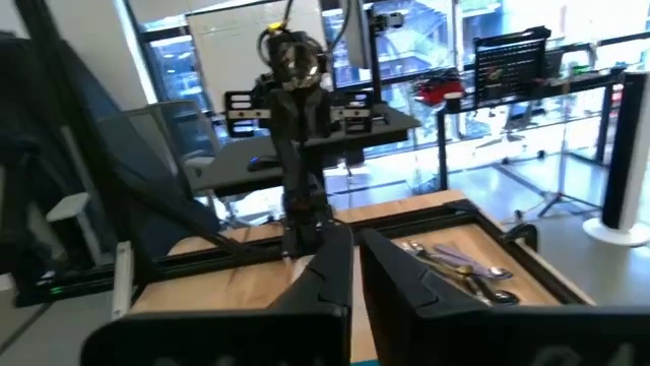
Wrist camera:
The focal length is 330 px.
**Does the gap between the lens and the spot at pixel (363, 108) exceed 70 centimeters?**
No.

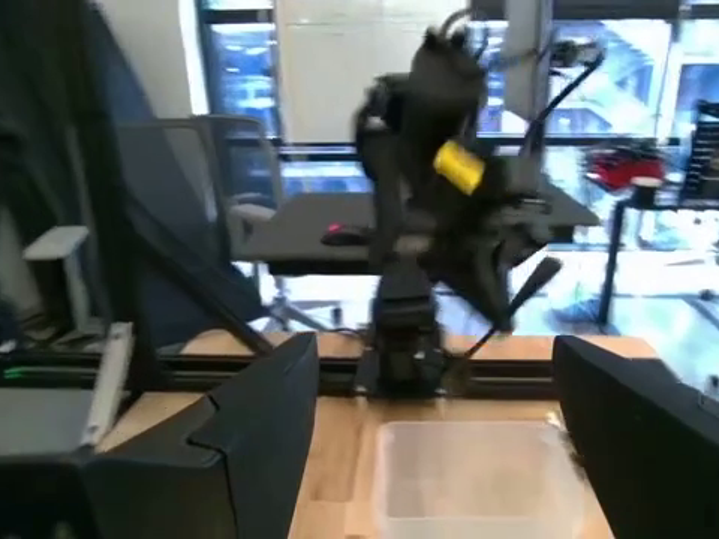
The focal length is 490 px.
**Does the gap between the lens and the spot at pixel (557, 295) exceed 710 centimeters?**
No.

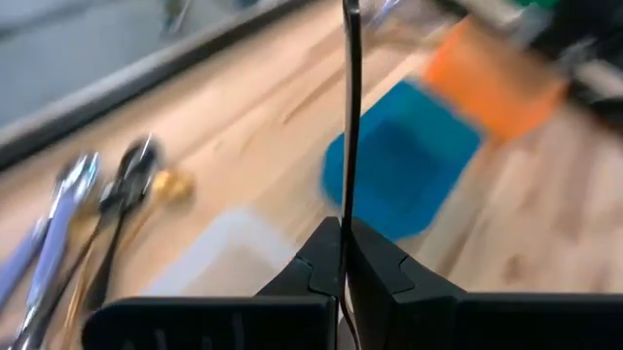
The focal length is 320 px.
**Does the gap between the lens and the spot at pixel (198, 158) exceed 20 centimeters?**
Yes.

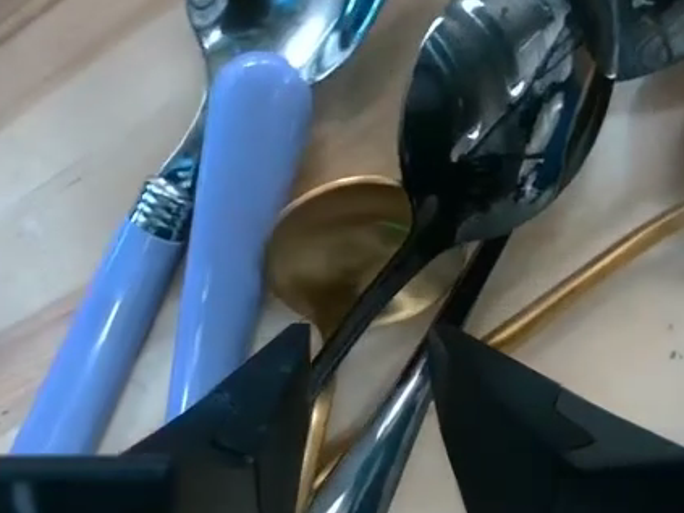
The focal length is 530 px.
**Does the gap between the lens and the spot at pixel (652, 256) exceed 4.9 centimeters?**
Yes.

